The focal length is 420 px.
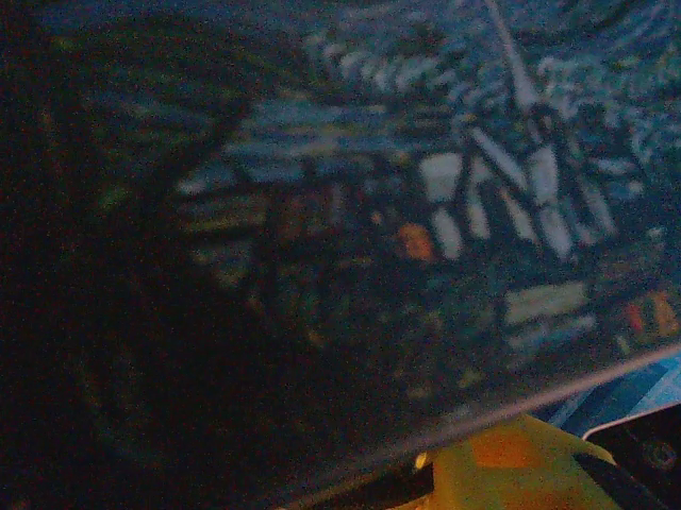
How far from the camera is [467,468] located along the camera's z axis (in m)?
0.06

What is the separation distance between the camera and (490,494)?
57 millimetres

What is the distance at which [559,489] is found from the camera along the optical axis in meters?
0.05

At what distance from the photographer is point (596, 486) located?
0.06 meters

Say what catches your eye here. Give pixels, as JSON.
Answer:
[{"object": "tin", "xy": [371, 213]}]
